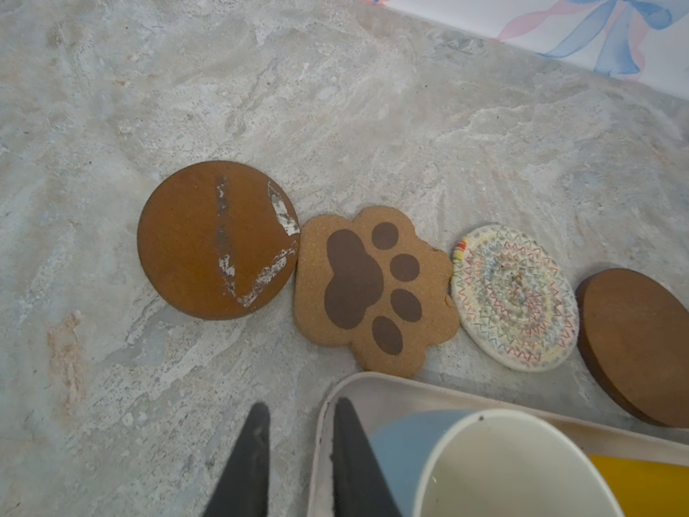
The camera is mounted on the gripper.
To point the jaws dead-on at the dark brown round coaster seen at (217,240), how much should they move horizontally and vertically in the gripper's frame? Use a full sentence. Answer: The in-plane displacement from the gripper axis to the dark brown round coaster seen at (217,240) amounts to 5.0 centimetres to the left and 3.2 centimetres down.
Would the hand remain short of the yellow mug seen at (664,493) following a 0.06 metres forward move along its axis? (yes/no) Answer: no
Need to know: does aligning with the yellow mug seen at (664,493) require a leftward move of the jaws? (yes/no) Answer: no
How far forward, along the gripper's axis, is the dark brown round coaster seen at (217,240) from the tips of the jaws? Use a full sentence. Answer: Measured along the approach axis, the fingertips are short of the dark brown round coaster seen at (217,240) by 14.7 centimetres.
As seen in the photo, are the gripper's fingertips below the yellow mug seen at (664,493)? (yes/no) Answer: No.
